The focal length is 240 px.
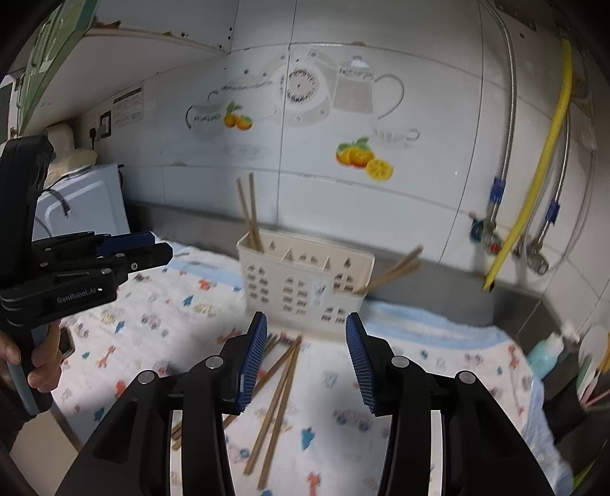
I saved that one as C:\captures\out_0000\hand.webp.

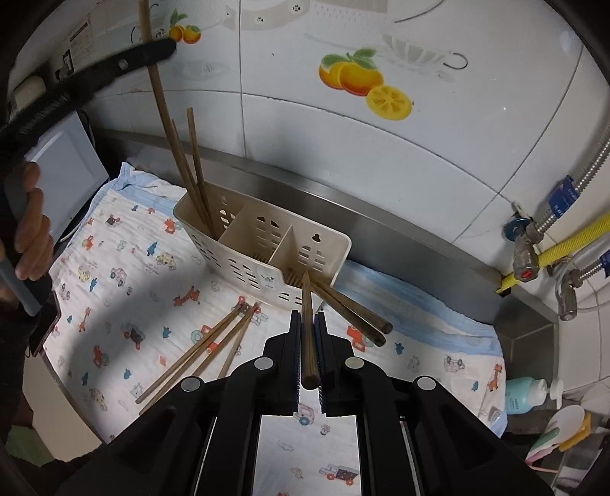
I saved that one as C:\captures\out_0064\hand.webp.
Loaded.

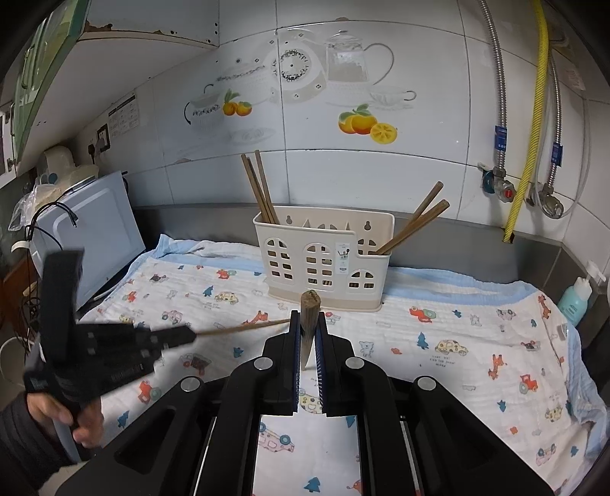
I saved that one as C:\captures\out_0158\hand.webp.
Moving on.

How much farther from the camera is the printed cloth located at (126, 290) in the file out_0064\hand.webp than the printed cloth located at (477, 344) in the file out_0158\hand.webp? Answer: 5.0 cm
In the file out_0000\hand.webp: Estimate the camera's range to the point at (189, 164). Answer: about 45.4 cm
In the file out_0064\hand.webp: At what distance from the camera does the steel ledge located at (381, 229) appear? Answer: about 29.8 cm
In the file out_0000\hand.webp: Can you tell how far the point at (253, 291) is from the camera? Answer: about 36.9 cm
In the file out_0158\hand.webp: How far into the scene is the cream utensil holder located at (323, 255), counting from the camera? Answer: about 31.6 cm
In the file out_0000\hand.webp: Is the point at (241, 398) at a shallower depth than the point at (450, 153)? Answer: yes
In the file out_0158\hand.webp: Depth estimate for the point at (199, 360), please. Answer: about 29.2 cm
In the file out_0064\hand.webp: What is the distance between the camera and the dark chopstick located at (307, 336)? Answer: about 10.6 cm
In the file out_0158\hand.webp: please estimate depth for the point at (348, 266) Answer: about 31.6 cm
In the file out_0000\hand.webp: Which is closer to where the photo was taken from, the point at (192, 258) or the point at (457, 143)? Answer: the point at (457, 143)
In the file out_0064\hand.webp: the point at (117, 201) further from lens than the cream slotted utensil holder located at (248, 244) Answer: yes
